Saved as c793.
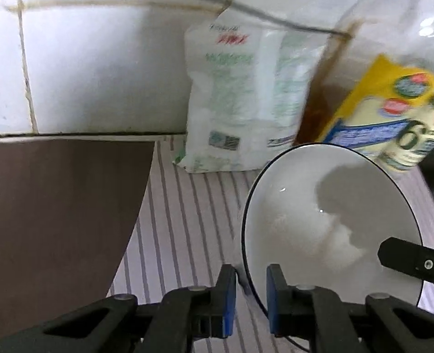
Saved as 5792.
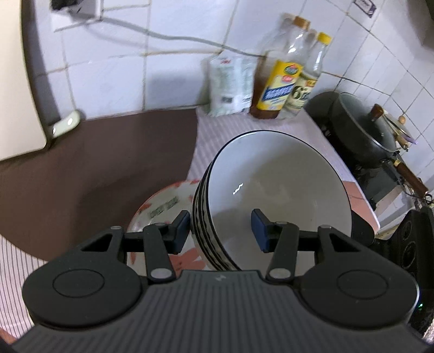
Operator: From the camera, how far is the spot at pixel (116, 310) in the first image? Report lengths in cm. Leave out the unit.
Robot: 8.2
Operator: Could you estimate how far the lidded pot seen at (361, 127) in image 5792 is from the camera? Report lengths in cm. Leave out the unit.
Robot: 43.2
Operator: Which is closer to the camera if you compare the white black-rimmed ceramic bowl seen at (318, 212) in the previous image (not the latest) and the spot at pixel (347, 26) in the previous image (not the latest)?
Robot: white black-rimmed ceramic bowl seen at (318, 212) in the previous image (not the latest)
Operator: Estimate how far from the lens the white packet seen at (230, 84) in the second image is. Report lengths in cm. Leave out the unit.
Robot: 40.7
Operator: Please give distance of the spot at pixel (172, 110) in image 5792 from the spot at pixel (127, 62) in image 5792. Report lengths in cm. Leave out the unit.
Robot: 17.6
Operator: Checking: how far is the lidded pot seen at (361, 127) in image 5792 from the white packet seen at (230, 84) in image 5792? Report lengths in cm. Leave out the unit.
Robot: 35.7
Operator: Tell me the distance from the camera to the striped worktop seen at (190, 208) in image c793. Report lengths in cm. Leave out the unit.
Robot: 30.8
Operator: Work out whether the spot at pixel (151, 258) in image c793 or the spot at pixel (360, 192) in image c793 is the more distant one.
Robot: spot at pixel (151, 258) in image c793
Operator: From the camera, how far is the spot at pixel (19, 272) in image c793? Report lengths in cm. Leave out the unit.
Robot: 23.6
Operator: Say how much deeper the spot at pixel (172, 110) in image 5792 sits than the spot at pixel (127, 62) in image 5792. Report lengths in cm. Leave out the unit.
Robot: 15.8
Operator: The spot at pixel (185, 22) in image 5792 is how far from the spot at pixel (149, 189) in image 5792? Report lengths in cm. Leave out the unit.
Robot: 29.6
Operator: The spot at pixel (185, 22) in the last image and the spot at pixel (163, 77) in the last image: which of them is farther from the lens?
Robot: spot at pixel (163, 77) in the last image
